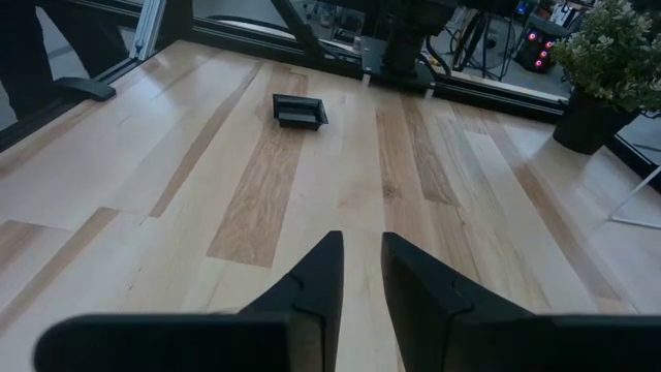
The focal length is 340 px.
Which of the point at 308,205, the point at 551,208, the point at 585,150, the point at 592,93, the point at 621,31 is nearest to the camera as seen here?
the point at 308,205

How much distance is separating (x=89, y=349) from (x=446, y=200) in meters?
0.331

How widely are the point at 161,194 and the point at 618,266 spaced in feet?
1.334

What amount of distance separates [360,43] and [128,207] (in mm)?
482

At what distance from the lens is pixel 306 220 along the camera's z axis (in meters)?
0.273

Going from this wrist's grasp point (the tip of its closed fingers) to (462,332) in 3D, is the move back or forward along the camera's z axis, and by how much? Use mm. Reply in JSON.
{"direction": "back", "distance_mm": 54}

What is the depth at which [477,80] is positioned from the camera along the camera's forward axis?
1.939 ft

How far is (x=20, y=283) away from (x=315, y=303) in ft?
0.700

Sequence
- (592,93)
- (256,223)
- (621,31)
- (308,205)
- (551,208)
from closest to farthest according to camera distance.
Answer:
(256,223), (308,205), (551,208), (621,31), (592,93)

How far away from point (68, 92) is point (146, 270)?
238 mm

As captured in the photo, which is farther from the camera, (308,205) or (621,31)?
(621,31)

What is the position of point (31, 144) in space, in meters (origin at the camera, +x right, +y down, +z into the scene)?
(-0.243, -0.035, 0.273)

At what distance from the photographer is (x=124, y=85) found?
0.377m

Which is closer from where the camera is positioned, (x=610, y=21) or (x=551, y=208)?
(x=551, y=208)

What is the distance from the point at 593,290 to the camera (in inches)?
10.82

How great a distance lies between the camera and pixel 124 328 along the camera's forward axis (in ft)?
0.117

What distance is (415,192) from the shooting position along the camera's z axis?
0.334m

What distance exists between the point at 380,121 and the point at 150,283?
0.331 m

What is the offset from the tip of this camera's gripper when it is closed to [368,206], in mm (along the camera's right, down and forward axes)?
(26, -1, 195)

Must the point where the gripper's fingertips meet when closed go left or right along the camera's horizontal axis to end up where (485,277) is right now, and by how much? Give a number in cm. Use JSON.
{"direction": "right", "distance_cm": 11.5}

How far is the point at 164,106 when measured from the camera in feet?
1.188

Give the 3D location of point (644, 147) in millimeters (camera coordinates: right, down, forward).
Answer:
(477, -60, 499)

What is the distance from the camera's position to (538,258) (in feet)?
0.961

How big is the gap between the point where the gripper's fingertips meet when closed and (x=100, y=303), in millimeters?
166

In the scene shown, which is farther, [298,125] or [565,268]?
[298,125]

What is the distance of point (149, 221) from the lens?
0.239 m

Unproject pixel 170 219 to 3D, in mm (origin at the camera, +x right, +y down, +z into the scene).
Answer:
(-115, 24, 245)
